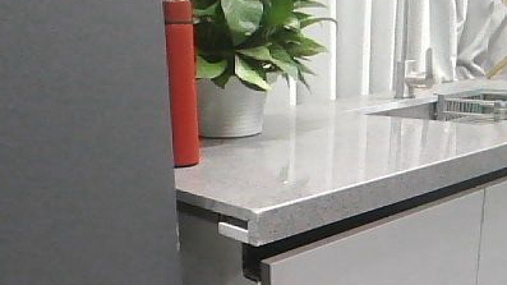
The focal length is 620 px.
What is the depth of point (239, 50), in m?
1.15
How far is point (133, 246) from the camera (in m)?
0.60
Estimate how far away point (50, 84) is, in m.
0.50
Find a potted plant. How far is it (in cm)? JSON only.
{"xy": [249, 9], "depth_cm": 111.5}
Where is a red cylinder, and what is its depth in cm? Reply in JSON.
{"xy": [176, 9], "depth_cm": 91.1}
